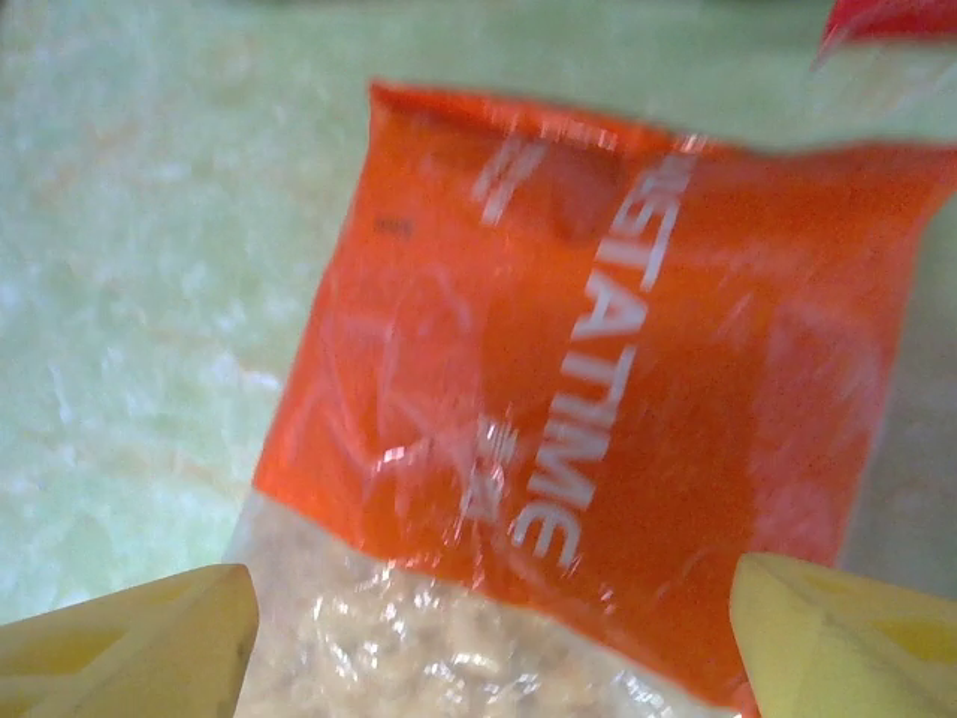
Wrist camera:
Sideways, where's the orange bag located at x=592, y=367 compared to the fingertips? right 2.4 centimeters
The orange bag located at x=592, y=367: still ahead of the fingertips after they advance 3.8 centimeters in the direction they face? yep
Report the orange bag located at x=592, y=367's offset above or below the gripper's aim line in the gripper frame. up 1.3 centimeters
